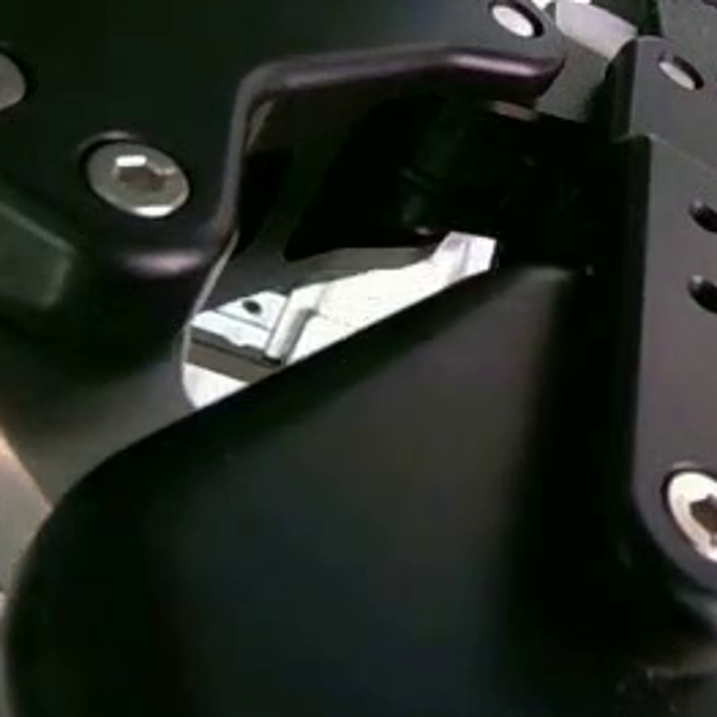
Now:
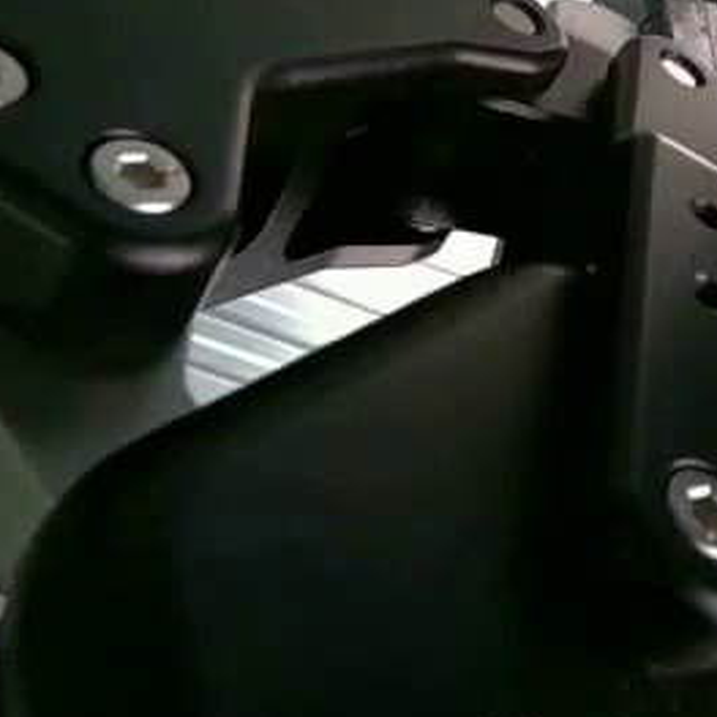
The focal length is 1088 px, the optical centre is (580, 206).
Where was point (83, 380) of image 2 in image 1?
on the gripper
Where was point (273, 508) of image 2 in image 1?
on the gripper
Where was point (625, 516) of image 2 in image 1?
on the gripper
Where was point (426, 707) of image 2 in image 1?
on the gripper
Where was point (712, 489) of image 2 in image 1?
on the gripper
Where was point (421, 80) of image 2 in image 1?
on the gripper
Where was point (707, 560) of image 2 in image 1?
on the gripper
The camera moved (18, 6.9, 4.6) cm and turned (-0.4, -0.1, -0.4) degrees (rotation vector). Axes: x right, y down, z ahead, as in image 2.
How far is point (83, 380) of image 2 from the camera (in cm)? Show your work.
In image 1: it moves with the camera, so can't triangulate
Estimated depth: about 7.5 cm
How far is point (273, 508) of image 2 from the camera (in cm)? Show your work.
In image 1: it moves with the camera, so can't triangulate
Estimated depth: about 6.4 cm
